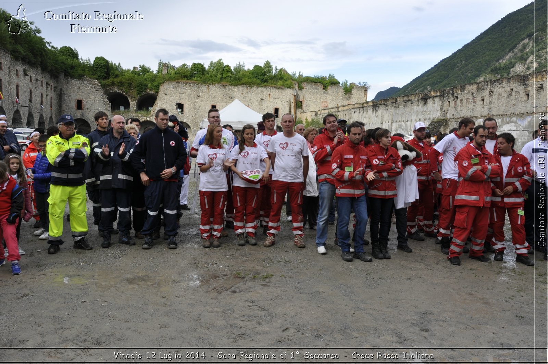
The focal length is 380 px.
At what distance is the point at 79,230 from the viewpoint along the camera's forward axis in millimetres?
5508

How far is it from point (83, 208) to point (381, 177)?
4.38m

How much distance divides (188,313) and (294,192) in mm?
2863

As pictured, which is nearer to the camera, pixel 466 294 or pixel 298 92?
pixel 466 294

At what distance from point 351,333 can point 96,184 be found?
4.79 m

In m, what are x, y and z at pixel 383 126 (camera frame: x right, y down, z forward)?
(7.59, -3.88, 26.09)

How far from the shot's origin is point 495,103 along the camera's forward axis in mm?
17344

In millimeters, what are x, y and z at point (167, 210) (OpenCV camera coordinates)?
(-1665, 450, 5871)

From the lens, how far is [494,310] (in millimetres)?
3867

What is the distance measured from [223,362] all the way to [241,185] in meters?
3.57

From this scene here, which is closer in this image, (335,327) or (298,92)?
(335,327)

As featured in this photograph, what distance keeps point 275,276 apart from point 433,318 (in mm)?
1883

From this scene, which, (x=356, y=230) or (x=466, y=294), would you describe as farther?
(x=356, y=230)

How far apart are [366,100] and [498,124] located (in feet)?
131

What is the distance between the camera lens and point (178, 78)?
44.0 meters

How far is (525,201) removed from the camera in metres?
6.20

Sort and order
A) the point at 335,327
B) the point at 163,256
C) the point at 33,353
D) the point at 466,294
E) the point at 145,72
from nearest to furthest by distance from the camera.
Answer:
the point at 33,353, the point at 335,327, the point at 466,294, the point at 163,256, the point at 145,72

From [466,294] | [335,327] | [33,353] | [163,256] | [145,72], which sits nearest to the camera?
[33,353]

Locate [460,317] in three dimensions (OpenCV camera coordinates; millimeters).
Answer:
(1824, 1328, 3662)

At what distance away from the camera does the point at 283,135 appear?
6.05 m

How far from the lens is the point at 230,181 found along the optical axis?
6777mm

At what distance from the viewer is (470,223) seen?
5.29 metres

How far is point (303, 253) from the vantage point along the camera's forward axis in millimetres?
5719
